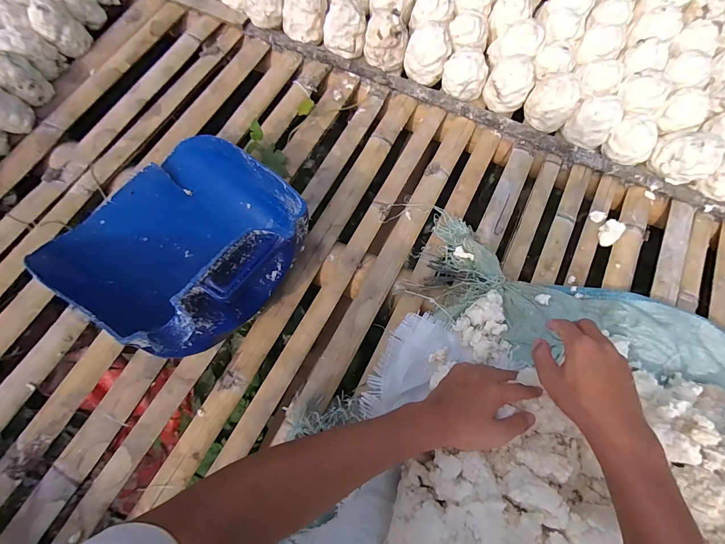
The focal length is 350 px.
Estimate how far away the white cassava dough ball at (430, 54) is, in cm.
69.7
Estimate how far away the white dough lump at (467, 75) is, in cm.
68.7
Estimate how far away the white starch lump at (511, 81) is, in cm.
67.9
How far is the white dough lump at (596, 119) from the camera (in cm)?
66.9
